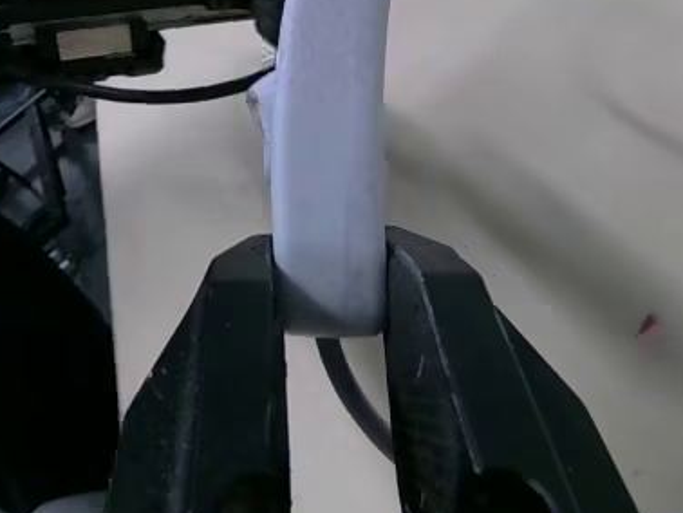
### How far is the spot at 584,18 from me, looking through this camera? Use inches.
Approximately 10.3 inches

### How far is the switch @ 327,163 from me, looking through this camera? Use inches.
Approximately 3.5 inches

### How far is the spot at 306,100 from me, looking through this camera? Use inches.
Approximately 3.5 inches

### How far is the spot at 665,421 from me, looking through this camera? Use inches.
Approximately 6.9 inches

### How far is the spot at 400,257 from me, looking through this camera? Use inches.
Approximately 3.3 inches

